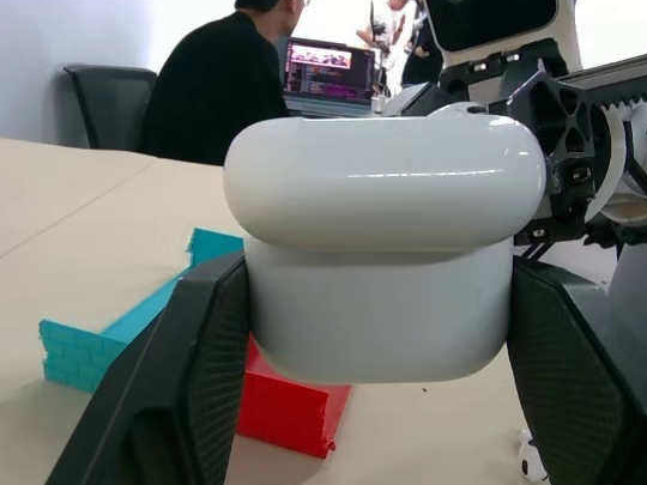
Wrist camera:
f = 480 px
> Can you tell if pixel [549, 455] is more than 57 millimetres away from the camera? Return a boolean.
true
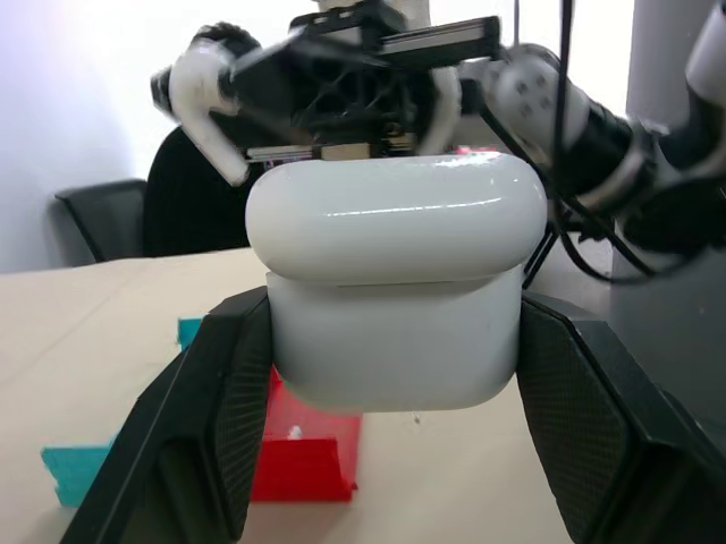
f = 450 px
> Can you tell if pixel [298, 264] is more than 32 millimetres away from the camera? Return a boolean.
true
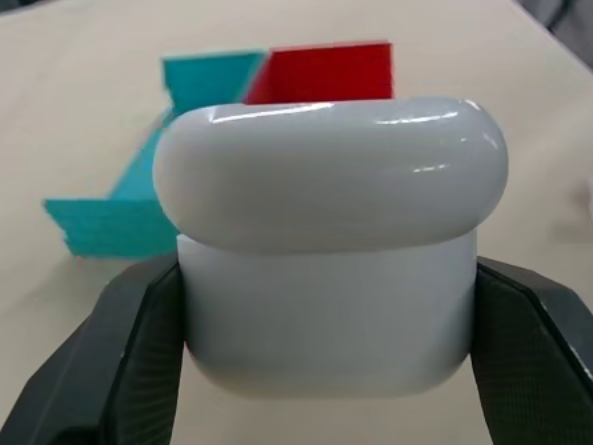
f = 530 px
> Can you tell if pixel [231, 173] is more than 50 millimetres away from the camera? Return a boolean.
true
